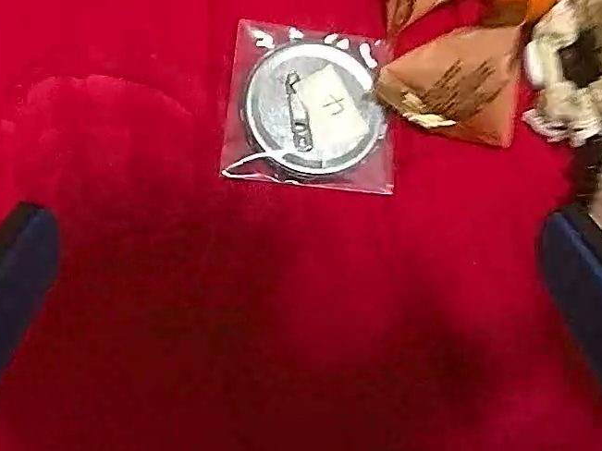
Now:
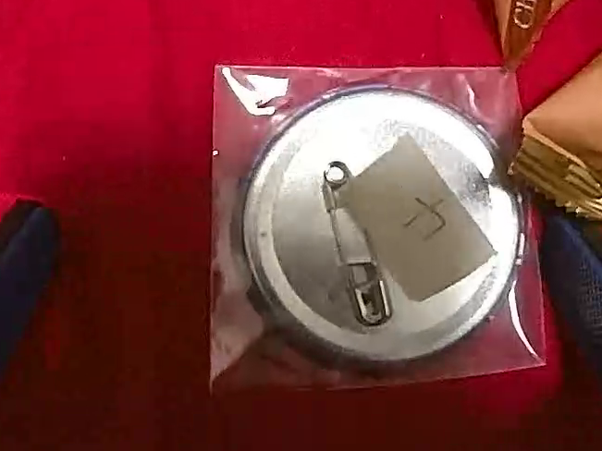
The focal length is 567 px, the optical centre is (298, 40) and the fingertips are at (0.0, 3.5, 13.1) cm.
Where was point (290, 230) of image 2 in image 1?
[268, 101]
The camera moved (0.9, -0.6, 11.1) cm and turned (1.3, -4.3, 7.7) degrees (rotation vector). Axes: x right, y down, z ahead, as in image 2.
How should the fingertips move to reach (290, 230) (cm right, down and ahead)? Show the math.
Same point in image 1: (268, 101)
Lens distortion: small
With the camera's turn undone = (268, 101) rotated by (-1.3, 4.3, -7.7) degrees = (320, 115)
Disparity in y = 115 − 230 = -115 px
Pixels from centre = 115 − 40 = 75 px
Depth = (focal length × move down − pixels from centre × move ahead) ÷ disparity = (567 × (-0.6) − 75 × 11.1) ÷ (-115) = (-340.2 − 832.5) ÷ (-115) = -1172.7 ÷ (-115) = 10.2 cm
Right of the camera ≈ -0.2 cm
Down from the camera ≈ 3.6 cm
From the fingertips = (right, down, depth) − fingertips = (-0.2, 3.6, 10.2) − (0.0, 3.5, 13.1) = (-0.2, 0.1, -2.9) cm
Between the fingers? maybe
